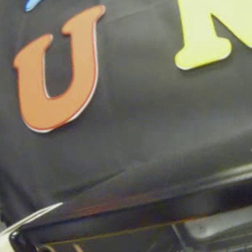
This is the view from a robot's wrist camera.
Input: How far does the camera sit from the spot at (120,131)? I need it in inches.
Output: The spot at (120,131) has a depth from the camera of 21 inches.
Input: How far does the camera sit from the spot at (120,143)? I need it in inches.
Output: The spot at (120,143) has a depth from the camera of 21 inches.
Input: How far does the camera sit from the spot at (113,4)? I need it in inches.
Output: The spot at (113,4) has a depth from the camera of 23 inches.
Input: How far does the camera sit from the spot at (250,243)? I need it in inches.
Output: The spot at (250,243) has a depth from the camera of 10 inches.
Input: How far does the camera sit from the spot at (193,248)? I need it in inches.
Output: The spot at (193,248) has a depth from the camera of 12 inches.
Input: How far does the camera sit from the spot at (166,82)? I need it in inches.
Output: The spot at (166,82) has a depth from the camera of 20 inches.
